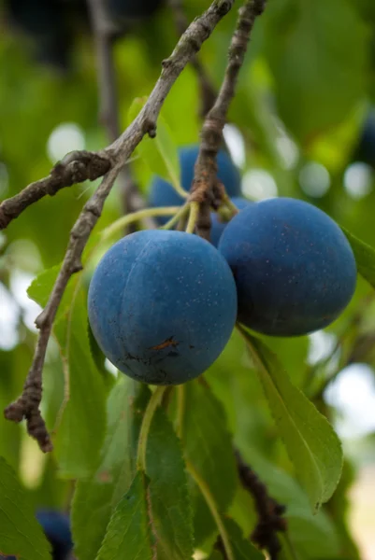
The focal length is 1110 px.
Width-wise, the blue plum at (163, 306) comes in at 32 millimetres.
The straight-line distance between the green leaf at (79, 381) and the blue plum at (163, 306) is 49 millimetres.
In this image, the depth of the blue plum at (163, 306) is roughly 233 millimetres.
